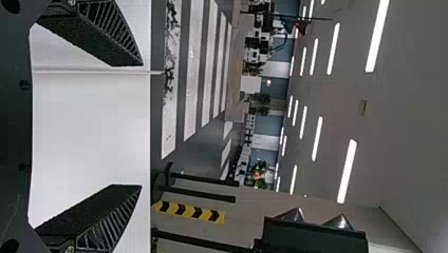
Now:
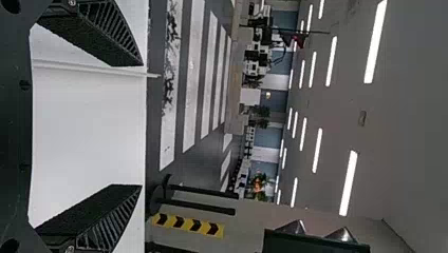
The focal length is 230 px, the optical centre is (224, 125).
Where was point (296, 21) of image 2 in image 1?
[298, 6]
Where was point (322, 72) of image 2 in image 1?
[324, 59]
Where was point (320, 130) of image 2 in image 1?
[320, 118]
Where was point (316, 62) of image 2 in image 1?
[318, 50]
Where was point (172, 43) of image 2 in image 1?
[172, 31]
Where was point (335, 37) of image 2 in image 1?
[338, 24]
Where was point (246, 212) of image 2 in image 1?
[246, 199]
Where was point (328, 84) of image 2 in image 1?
[329, 72]
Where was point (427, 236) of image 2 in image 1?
[421, 223]
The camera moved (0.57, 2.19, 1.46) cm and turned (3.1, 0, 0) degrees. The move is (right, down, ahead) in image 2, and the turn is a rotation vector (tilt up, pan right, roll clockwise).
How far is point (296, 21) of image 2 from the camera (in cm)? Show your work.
Same point in image 1: (298, 6)
Lens distortion: small
Corrected for the turn = (298, 6) rotated by (-3.1, 0, 0) degrees = (296, 21)
Disparity in x = 296 - 296 = 0 px, too small to triangulate
Depth by eye ≈ 1290.6 cm
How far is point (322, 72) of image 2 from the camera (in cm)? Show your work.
Same point in image 1: (324, 59)
Lens distortion: small
Corrected for the turn = (324, 59) rotated by (-3.1, 0, 0) degrees = (323, 72)
Disparity in x = 323 - 322 = 1 px, too small to triangulate
Depth by eye ≈ 667.9 cm
